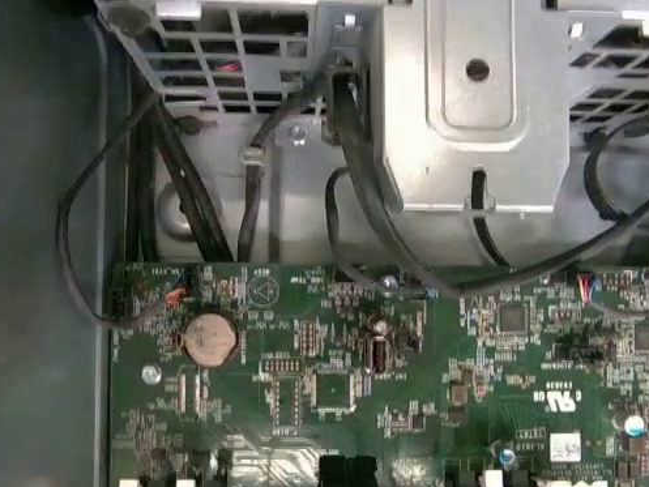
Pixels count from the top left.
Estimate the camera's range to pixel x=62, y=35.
16.9 cm.
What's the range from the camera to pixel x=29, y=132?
14.8 cm.
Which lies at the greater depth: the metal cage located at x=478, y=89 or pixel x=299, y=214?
Pixel x=299, y=214.
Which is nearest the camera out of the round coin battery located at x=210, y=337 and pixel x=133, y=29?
Pixel x=133, y=29.
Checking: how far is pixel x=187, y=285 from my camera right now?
18.9 cm.
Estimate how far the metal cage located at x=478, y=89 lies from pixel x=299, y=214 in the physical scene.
10.7 cm.
